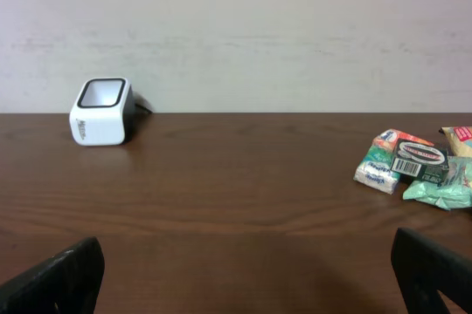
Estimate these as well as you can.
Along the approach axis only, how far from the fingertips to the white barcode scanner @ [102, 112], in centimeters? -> 37.8 centimeters
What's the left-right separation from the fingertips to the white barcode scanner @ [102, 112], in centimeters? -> 23.0 centimeters left
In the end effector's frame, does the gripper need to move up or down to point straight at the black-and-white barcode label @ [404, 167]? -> down
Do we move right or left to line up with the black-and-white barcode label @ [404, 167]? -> right
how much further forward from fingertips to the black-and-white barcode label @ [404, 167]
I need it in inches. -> 10.3 inches
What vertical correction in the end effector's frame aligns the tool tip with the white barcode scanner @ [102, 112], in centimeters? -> 5.6 centimeters down
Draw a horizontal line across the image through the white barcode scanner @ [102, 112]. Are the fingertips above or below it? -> below
